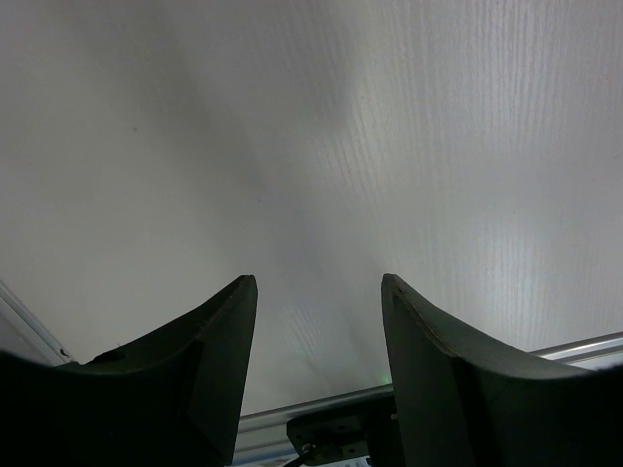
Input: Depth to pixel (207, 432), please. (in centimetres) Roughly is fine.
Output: 9
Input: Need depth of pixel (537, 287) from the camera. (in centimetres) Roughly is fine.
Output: 28
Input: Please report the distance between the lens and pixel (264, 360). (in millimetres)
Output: 312
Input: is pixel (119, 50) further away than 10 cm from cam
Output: yes
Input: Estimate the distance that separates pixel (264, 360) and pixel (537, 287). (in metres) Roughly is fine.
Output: 0.21
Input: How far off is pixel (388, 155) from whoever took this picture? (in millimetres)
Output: 224
